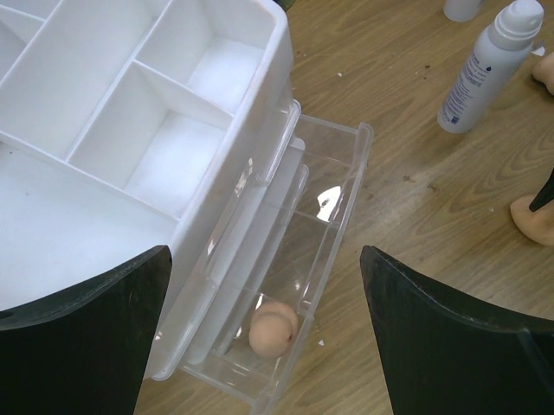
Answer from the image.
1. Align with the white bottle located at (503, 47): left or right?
right
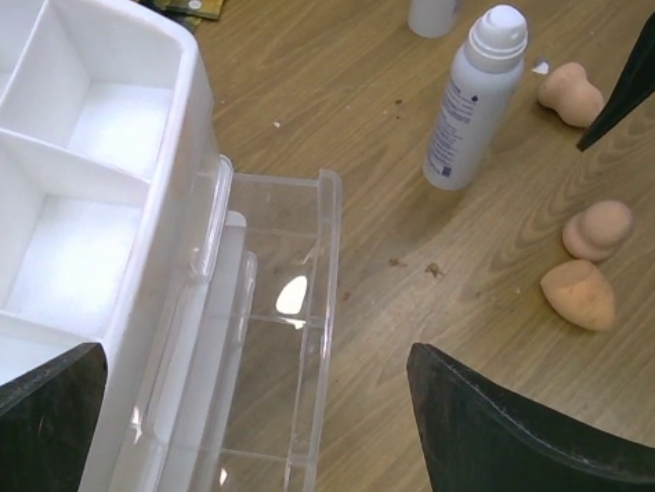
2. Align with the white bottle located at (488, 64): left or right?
right
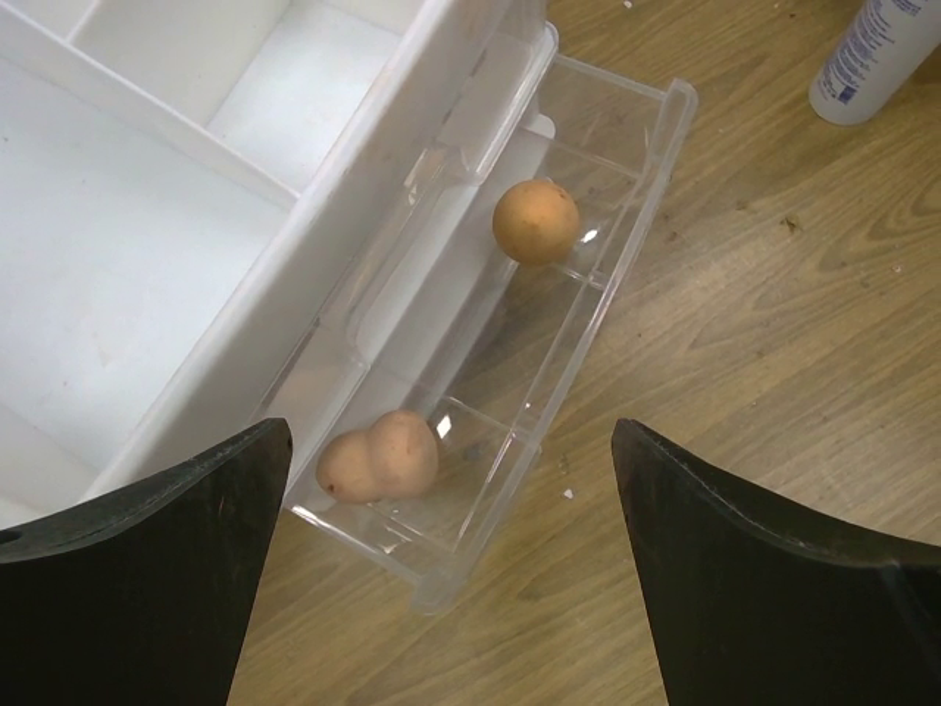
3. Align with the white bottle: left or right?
right
